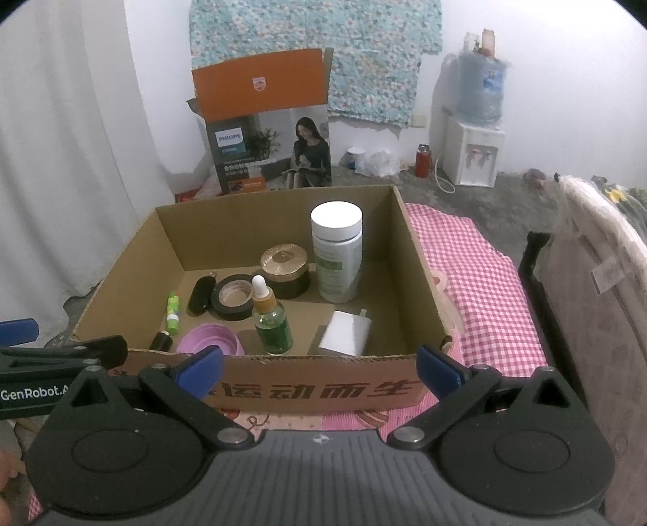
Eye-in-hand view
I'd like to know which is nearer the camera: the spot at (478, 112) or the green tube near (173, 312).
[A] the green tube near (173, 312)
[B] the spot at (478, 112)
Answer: A
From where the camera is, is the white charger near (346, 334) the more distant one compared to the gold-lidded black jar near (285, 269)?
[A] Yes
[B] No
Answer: B
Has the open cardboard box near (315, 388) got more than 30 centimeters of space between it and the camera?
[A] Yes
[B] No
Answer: B
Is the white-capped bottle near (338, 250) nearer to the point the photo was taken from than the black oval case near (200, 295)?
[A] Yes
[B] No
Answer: A
